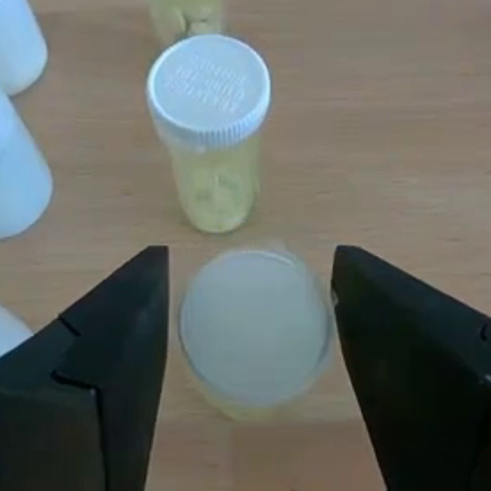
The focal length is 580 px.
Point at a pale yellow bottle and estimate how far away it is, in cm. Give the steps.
Position in the image: (248, 331)
Edge pixels: (219, 256), (290, 399)
Size in pixels = √((290 - 219)² + (399 - 256)²) = 160 px
Real size ≈ 2.6 cm
Distance = focal length × real size / size in pixels = 580 × 2.6 / 160 = 9.4 cm
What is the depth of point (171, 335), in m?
0.160
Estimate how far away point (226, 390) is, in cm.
9.5
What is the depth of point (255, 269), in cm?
10.1
